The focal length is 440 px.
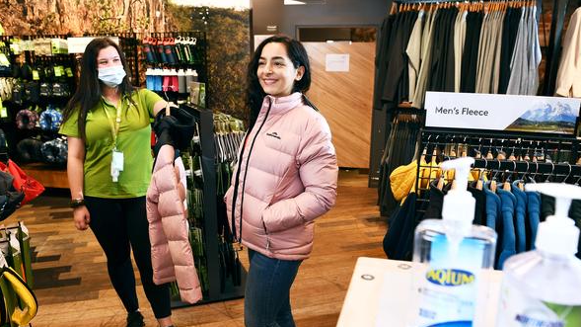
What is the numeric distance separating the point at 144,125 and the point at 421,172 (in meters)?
1.42

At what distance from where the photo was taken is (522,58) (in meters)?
3.66

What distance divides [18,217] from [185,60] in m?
2.58

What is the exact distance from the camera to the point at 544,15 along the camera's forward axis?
15.5 feet

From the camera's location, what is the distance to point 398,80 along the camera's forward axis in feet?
13.2

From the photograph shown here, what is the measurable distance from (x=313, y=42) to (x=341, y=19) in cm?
75

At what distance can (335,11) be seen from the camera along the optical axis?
575 centimetres

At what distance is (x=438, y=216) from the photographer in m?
1.53

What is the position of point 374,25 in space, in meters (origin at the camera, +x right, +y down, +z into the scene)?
(1.08, -1.77, 5.69)

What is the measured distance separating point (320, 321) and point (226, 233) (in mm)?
813

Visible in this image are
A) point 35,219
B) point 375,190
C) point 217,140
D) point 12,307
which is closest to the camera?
point 12,307

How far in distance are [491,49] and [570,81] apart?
2.24 ft

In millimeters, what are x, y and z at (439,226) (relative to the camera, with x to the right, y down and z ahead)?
(227, 96, 676)

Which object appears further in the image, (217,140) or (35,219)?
(35,219)

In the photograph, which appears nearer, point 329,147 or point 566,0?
point 329,147

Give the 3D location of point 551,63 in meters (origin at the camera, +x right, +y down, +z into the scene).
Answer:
(2.30, -0.88, 3.89)

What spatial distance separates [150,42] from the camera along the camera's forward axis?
553 cm

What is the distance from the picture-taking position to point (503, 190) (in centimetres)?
154

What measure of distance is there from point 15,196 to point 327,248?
243cm

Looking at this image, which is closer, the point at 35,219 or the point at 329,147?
the point at 329,147

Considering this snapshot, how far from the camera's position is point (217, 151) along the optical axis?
289 cm

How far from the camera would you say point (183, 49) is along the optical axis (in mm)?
5564

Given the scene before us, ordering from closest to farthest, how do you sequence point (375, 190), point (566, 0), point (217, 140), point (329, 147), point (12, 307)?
point (329, 147) < point (12, 307) < point (217, 140) < point (566, 0) < point (375, 190)
